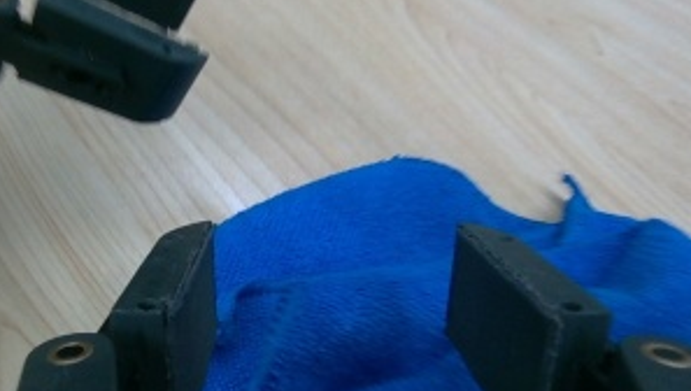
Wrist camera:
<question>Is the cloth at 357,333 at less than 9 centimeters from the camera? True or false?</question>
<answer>False.</answer>
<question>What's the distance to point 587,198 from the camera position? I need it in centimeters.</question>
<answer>About 21.0 centimeters.</answer>
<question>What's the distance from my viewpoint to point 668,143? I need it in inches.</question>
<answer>About 9.2 inches.</answer>
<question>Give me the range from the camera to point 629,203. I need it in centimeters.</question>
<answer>About 21.2 centimeters.</answer>
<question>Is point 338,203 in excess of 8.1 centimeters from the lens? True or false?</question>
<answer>True.</answer>
